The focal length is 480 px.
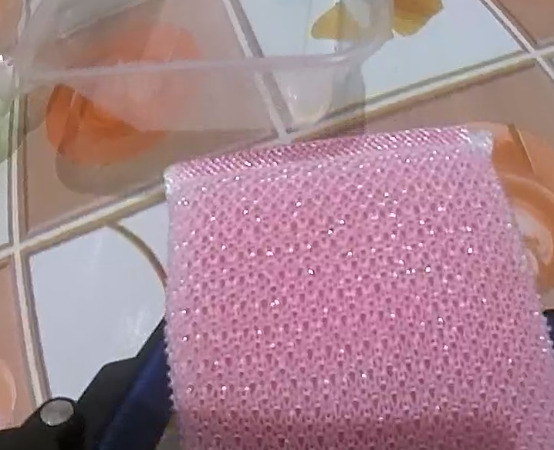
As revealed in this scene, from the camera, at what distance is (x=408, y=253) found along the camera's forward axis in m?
0.10

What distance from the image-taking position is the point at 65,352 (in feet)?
0.41

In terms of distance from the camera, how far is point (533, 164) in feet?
0.43

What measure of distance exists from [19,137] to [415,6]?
16.2 centimetres

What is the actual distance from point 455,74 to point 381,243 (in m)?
0.08

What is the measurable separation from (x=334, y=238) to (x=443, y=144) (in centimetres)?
3.6

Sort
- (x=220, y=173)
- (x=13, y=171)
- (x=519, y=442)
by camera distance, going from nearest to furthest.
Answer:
(x=519, y=442) → (x=220, y=173) → (x=13, y=171)

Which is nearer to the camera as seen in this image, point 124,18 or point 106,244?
point 106,244

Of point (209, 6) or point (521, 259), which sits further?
point (209, 6)

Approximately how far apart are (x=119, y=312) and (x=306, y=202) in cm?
6.6

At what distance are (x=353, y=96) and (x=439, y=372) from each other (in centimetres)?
9.6

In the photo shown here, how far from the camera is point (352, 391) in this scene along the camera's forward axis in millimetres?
85

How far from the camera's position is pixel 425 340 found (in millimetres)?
87

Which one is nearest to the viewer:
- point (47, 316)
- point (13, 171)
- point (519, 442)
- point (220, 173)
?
point (519, 442)

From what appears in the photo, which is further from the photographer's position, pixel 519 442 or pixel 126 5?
pixel 126 5

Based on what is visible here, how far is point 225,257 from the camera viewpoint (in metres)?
0.10

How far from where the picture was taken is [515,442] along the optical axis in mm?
76

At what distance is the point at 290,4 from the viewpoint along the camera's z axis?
17.3 centimetres

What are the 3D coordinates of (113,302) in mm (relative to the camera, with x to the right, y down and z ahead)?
(-48, 23, 132)

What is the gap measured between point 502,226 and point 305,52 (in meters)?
0.10

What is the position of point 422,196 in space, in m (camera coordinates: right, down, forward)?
(0.032, -0.006, 0.101)

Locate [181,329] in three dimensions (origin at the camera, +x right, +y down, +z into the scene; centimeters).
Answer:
(-2.0, 2.1, 9.4)

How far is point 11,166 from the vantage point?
0.518 ft
